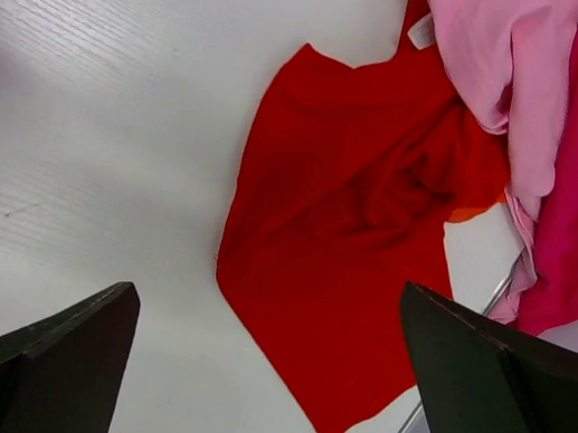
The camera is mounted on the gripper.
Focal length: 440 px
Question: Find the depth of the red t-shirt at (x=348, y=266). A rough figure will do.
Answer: approx. 343 mm

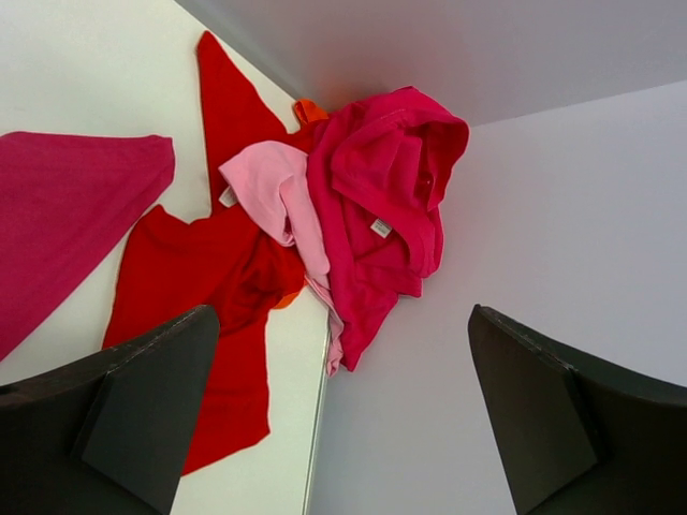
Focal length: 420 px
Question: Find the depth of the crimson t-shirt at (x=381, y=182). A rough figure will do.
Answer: approx. 488 mm

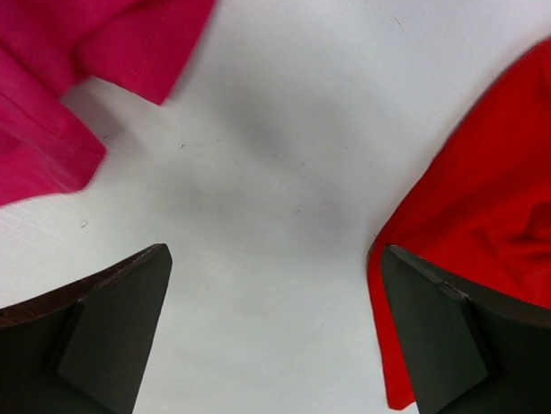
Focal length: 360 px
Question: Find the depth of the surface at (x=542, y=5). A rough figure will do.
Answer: approx. 179 mm

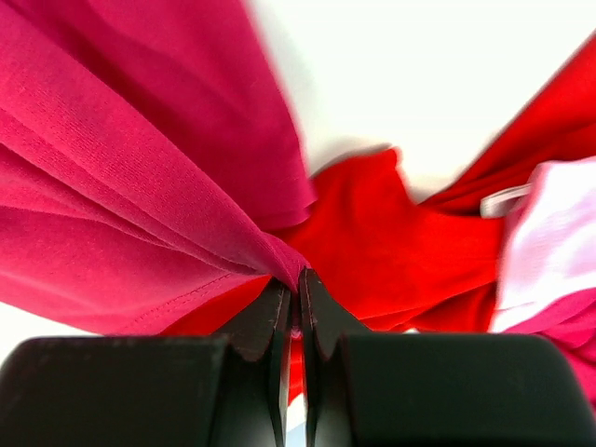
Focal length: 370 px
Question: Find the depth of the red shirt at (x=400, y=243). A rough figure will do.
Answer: approx. 179 mm

